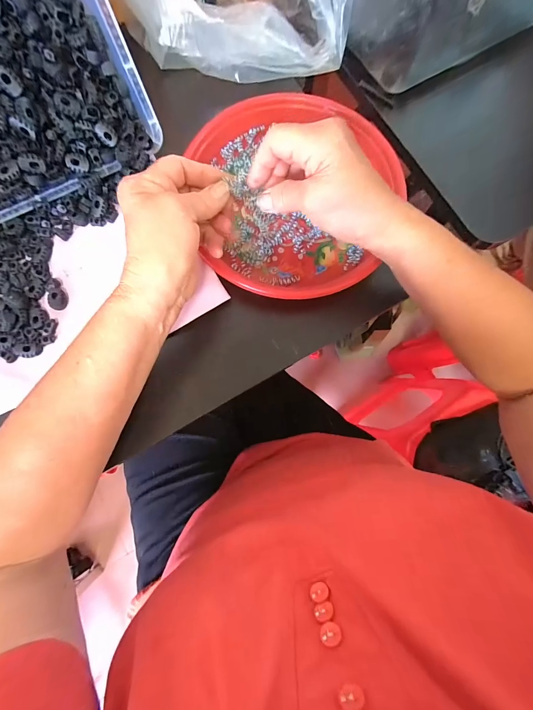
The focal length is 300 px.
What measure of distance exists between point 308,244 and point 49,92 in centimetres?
29.5

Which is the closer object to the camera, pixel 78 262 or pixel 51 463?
pixel 51 463

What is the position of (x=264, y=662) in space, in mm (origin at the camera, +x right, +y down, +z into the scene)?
(-1, 172, 166)

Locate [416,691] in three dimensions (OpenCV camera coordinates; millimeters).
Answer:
(70, 158, 140)

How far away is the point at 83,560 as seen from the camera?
916mm

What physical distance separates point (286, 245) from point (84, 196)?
0.23 metres

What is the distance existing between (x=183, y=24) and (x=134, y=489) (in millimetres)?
534

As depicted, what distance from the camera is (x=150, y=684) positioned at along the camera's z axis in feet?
0.55

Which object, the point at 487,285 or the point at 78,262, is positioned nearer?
the point at 487,285

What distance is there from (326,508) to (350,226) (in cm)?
22.7

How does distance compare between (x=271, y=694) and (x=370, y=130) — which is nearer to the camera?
(x=271, y=694)

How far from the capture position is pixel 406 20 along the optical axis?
341 millimetres

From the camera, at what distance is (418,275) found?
0.25 m

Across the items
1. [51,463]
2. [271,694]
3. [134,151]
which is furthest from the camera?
[134,151]

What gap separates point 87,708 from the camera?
0.17 meters

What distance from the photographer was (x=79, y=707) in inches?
6.38

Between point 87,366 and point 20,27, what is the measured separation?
32.6 centimetres

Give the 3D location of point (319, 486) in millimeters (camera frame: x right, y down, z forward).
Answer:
(49, 120, 272)

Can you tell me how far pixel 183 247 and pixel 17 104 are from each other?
9.59 inches

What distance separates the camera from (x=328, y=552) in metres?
0.21

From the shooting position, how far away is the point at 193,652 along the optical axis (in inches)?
6.98

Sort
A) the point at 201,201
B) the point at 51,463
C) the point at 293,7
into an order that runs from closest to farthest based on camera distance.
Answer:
1. the point at 51,463
2. the point at 201,201
3. the point at 293,7

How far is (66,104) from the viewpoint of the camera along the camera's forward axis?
29.3 centimetres
